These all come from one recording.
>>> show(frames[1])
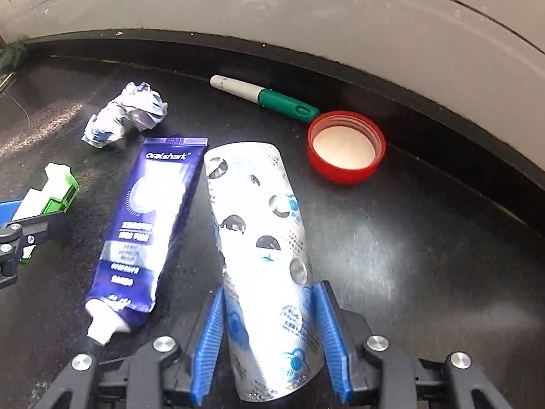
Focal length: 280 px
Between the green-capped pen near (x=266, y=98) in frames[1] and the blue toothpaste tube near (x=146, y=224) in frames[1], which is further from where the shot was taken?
the green-capped pen

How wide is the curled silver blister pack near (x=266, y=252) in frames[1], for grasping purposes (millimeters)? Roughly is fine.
~37 millimetres

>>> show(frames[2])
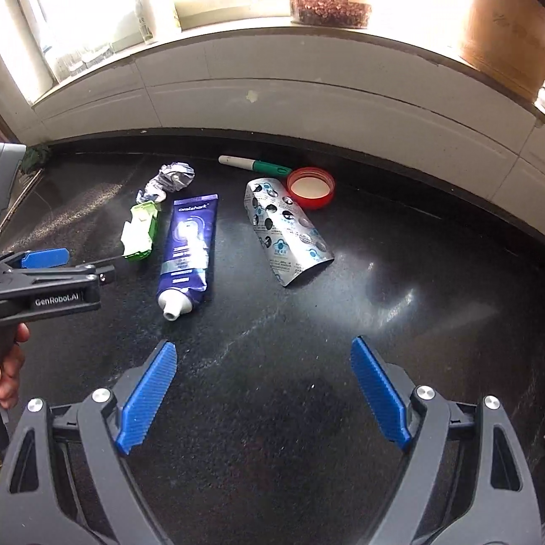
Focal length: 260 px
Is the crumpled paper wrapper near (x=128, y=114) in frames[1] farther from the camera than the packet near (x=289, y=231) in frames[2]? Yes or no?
no

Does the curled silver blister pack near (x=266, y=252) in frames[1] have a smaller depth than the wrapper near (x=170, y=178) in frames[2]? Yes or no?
yes

